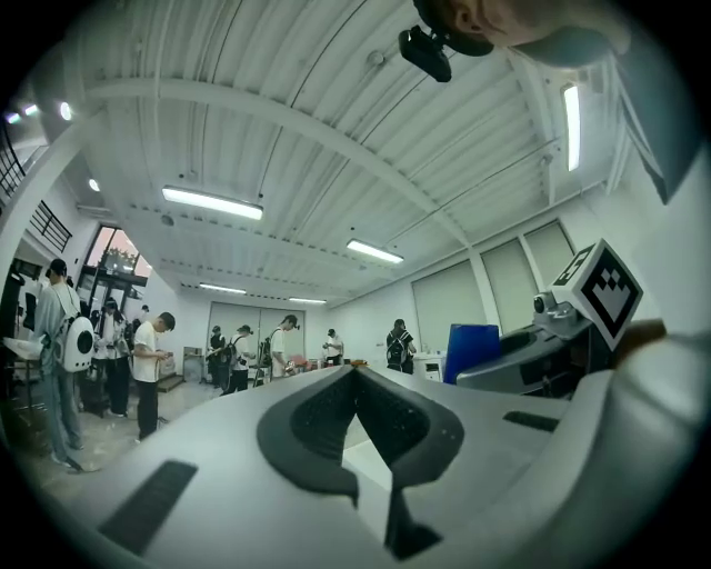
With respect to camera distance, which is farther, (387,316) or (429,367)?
(387,316)

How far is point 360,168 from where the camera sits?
1763 mm

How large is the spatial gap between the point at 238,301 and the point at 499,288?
7.53 metres

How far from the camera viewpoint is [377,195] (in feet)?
7.11

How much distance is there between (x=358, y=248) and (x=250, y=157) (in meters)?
1.97

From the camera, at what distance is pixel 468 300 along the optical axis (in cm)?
329.9

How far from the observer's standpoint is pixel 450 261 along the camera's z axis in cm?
370.1

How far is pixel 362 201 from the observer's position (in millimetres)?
2277

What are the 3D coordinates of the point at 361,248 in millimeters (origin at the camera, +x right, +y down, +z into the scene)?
(105, -584, 2751)

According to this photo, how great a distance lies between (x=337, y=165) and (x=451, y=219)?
2.20 meters

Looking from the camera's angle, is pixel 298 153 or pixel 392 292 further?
pixel 392 292

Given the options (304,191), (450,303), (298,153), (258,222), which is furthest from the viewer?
(450,303)

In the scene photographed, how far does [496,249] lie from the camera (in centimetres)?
294.1

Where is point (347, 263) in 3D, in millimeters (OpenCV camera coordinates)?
(-180, -434, 3698)

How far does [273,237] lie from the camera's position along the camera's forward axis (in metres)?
2.83

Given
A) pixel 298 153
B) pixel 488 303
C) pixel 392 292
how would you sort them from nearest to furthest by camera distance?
pixel 298 153
pixel 488 303
pixel 392 292

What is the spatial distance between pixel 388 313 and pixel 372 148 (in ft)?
13.99

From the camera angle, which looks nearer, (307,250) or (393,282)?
(307,250)

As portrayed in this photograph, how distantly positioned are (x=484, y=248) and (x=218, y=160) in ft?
15.40

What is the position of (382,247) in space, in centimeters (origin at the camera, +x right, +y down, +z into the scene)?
(57.2, -75.7, 343.7)

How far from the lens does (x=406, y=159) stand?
65.73 inches

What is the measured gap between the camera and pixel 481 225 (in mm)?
2820

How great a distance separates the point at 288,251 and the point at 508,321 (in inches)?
174.02
